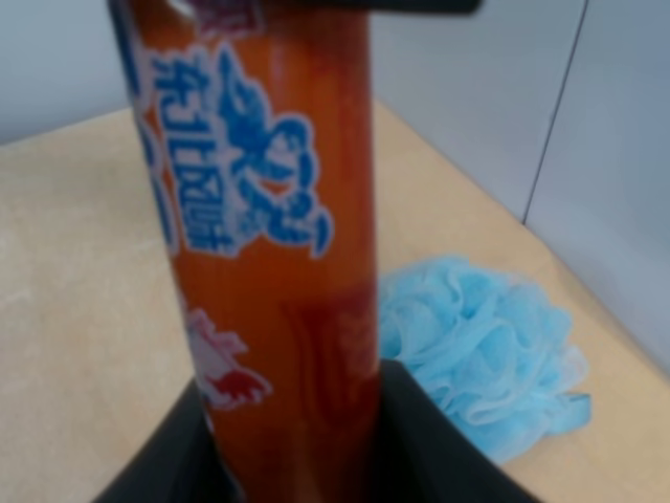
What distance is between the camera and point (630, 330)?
1.503 ft

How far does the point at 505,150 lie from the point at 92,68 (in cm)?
40.6

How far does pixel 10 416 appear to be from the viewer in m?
0.410

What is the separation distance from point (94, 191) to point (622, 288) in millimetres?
425

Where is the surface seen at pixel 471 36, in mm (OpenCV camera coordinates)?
(108, -189, 534)

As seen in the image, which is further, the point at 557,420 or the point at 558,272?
the point at 558,272

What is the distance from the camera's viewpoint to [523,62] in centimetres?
48.5

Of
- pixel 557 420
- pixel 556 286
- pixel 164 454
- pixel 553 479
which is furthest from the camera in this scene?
pixel 556 286

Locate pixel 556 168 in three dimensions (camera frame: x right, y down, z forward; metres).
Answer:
(0.163, -0.073, 0.489)

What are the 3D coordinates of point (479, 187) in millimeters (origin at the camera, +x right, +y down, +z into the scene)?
(124, -70, 576)

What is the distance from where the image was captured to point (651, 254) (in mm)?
417

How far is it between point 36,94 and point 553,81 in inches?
18.89

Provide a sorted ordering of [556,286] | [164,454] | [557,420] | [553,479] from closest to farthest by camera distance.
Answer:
[164,454], [557,420], [553,479], [556,286]

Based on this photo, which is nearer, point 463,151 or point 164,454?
point 164,454

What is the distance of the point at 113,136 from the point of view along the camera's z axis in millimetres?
601

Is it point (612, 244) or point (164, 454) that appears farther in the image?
point (612, 244)

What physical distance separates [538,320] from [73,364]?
30.5 centimetres

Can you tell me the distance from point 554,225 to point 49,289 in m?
0.386

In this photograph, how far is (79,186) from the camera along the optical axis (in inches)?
21.90

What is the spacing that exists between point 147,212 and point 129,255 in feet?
0.157

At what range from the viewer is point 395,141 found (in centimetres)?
61.8

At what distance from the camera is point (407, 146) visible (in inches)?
24.12

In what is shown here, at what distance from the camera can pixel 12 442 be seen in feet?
1.305
